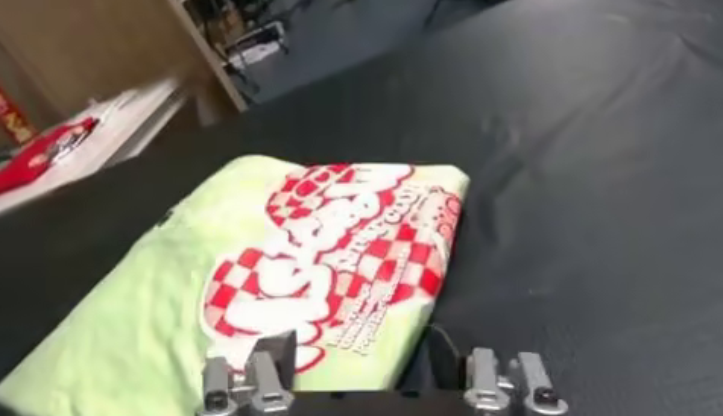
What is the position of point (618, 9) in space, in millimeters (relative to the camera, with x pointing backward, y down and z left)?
(-411, -158, -205)

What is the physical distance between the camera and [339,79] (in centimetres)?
57.1

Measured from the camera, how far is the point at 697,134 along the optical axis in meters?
0.265

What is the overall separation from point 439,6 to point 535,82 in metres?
3.342

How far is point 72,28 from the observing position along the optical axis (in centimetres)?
140.3

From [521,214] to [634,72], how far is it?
14.2cm

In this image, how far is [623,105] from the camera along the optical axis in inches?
12.20

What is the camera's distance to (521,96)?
0.370 meters

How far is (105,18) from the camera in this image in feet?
4.606

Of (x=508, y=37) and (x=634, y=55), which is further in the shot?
(x=508, y=37)

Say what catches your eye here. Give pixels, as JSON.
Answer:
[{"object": "T-shirt", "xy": [278, 263]}]

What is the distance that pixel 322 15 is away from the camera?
491.0 cm

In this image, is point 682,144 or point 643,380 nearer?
point 643,380

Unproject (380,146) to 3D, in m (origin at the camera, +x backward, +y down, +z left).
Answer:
(-0.405, -0.049, -0.015)

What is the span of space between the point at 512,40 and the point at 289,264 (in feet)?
1.029

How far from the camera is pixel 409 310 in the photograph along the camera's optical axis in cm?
24.8

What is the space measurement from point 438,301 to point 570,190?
0.095 metres

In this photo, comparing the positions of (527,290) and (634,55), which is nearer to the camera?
(527,290)
